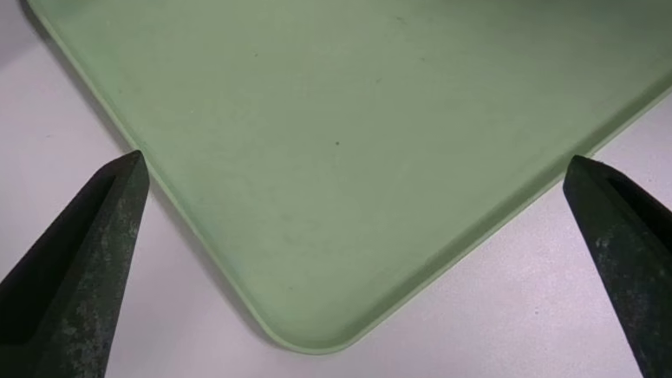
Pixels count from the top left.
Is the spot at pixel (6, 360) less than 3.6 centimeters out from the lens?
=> no
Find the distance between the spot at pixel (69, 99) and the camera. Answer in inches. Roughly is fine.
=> 11 inches
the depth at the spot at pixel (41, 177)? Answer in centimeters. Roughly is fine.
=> 28 centimeters
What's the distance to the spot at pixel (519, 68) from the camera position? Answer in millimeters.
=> 319 millimeters
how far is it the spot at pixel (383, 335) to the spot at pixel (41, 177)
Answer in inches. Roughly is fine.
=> 8 inches
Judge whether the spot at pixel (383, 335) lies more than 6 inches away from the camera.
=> yes
